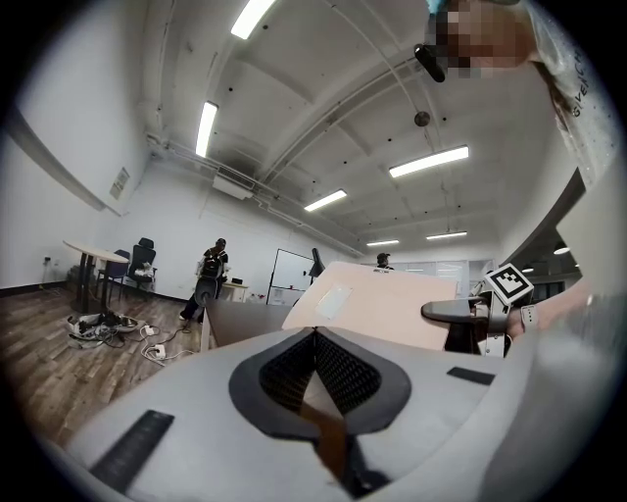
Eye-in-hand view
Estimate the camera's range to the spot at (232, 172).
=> 2.78 meters.
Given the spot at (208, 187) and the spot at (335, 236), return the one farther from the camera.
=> The spot at (335, 236).
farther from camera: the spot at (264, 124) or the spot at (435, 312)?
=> The spot at (264, 124).
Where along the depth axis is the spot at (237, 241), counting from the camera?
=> 3.64 meters.
